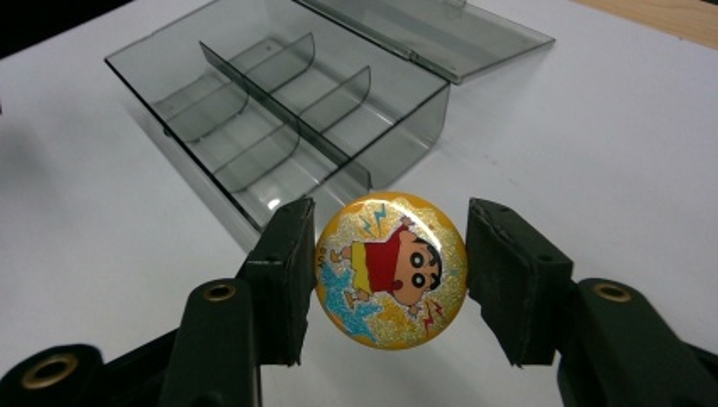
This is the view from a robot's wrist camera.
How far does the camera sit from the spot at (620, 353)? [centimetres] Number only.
5.1
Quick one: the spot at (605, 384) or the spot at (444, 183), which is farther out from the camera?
spot at (444, 183)
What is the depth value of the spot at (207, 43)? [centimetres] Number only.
27.1
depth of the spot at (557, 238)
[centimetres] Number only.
18.5
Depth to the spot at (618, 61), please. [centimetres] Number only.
25.1
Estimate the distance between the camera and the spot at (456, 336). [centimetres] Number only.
16.4
